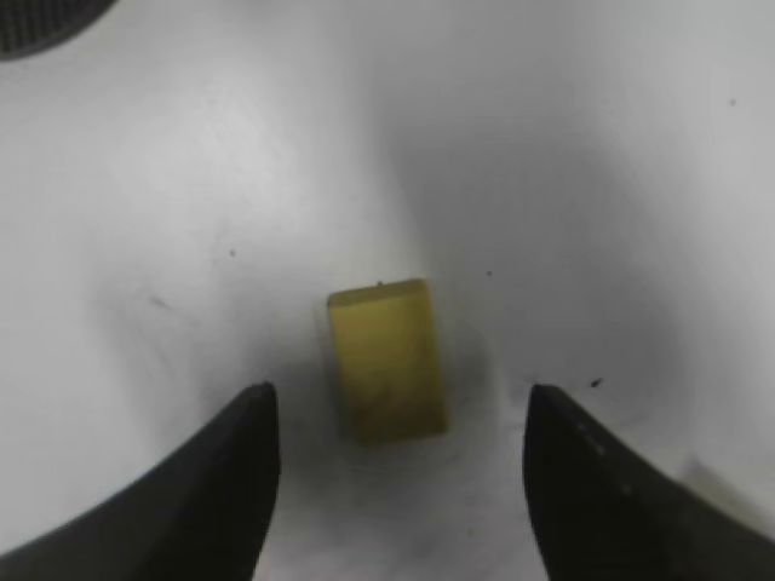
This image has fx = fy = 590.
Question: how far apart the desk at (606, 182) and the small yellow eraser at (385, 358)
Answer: approximately 2.6 inches

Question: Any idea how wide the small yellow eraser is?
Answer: approximately 0.9 inches

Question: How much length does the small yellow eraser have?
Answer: approximately 1.4 inches

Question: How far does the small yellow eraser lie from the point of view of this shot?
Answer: approximately 5.2 inches

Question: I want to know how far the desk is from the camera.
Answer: approximately 5.5 inches

